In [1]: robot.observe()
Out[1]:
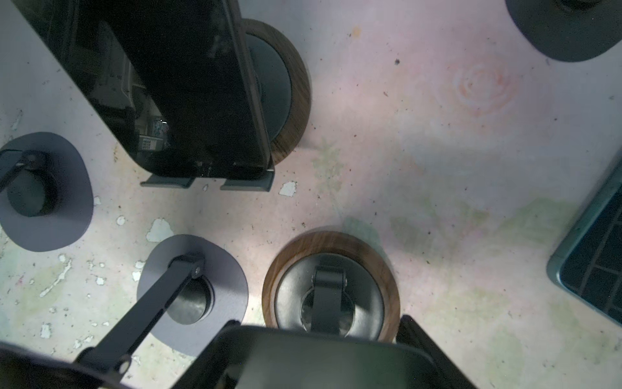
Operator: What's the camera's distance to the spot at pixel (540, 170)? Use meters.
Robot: 0.14
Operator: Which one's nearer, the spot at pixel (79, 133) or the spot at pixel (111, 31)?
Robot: spot at pixel (111, 31)
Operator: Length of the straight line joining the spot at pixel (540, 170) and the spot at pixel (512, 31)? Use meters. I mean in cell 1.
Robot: 0.08
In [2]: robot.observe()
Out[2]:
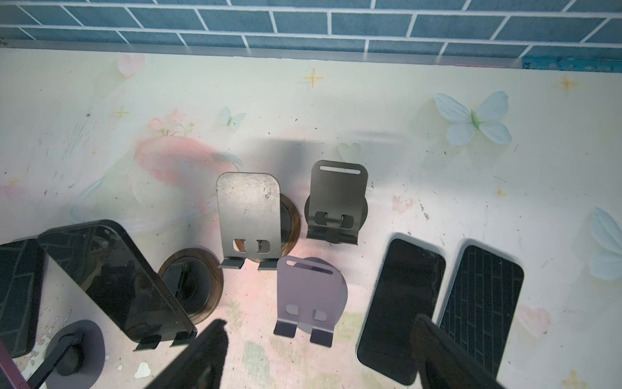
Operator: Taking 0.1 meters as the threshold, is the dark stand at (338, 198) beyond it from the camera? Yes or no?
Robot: Yes.
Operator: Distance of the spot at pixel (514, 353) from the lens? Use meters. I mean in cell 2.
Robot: 0.25
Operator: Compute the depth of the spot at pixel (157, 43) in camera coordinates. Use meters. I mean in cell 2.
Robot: 0.43
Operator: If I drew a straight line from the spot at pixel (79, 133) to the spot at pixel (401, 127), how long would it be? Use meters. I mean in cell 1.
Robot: 0.23
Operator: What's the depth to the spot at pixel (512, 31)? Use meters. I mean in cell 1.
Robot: 0.14
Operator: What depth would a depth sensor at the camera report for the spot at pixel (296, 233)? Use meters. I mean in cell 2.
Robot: 0.30
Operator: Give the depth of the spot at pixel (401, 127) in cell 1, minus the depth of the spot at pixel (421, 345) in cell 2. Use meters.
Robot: 0.06
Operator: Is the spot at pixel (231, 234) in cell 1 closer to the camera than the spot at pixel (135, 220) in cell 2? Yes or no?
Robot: Yes.
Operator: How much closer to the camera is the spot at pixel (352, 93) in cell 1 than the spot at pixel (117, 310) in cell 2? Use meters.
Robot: 0.07
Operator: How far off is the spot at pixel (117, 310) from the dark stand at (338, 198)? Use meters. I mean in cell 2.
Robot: 0.25
